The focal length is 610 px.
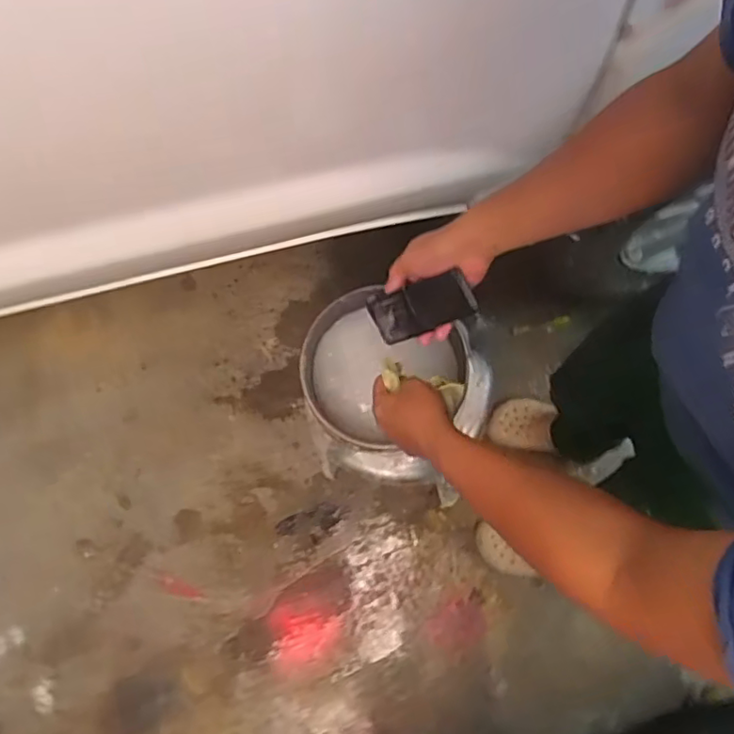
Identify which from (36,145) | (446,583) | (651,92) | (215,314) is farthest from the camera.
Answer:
(215,314)

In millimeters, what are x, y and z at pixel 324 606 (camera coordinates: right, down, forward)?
(-102, 572, 1445)

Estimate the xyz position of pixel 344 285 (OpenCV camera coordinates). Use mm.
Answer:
(-58, -213, 1582)

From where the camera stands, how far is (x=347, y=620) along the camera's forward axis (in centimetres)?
143.8

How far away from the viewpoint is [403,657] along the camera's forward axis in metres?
1.406

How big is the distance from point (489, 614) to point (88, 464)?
107.3 centimetres

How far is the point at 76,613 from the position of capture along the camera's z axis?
1470mm

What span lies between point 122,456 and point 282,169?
109.1 cm

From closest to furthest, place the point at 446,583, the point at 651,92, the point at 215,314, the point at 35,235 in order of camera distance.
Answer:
the point at 651,92 < the point at 35,235 < the point at 446,583 < the point at 215,314

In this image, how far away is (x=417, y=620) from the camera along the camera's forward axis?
142.0 cm

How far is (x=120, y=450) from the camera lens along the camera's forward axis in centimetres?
156.6

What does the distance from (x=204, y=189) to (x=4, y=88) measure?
22.4 centimetres

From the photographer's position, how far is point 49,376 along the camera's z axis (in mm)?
1633

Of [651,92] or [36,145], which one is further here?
[36,145]

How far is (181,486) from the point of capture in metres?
1.507

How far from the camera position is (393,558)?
1457 millimetres

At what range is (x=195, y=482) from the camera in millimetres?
1499

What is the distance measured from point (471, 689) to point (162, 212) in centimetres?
122.1

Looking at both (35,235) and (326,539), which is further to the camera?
(326,539)

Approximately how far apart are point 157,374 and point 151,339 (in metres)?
0.102

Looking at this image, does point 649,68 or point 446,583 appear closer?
point 649,68

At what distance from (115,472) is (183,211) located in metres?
1.026

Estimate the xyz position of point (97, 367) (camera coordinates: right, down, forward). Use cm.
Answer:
(-72.2, 0.1, 162.2)
